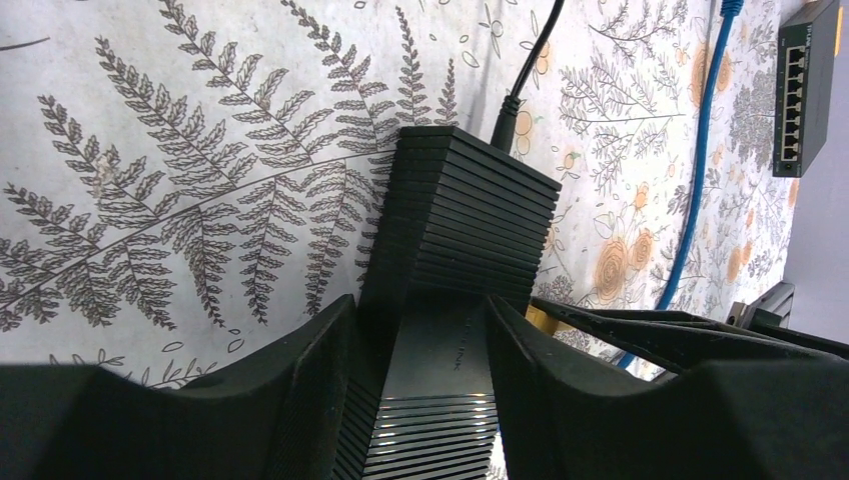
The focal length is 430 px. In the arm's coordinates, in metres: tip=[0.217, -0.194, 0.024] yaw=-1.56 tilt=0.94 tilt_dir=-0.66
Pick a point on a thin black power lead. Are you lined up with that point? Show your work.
Thin black power lead: pixel (505, 124)
Going straight down, the gripper lands at: (420, 298)
Error right in the image ≈ 0.045 m
Error up in the image ≈ 0.061 m
Image right, in the arm's axes = (cos(yaw), sin(yaw)) = (cos(-1.56), sin(-1.56)) = (0.011, -1.000)
Image up, in the arm's axes = (-sin(yaw), cos(yaw)) = (1.000, 0.011)
Move = error right · image right + error up · image up = 0.045 · (0.011, -1.000) + 0.061 · (1.000, 0.011) = (0.061, -0.044) m
Target = tip + move = (0.217, -0.194) + (0.061, -0.044) = (0.278, -0.238) m
Length of the move = √(0.061² + (-0.044)²) = 0.075 m
Lined up (within 0.02 m)? 0.075 ≥ 0.02, so no
